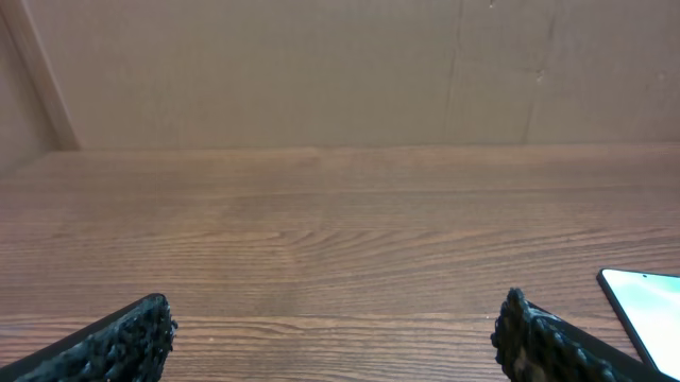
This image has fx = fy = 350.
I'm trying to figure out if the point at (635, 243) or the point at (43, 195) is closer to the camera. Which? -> the point at (635, 243)
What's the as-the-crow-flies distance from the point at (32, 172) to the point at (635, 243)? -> 86.3 cm
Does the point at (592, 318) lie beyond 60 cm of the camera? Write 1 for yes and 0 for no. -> 0
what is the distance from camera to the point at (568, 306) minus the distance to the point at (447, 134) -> -29.9 cm
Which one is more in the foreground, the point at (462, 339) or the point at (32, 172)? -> the point at (462, 339)
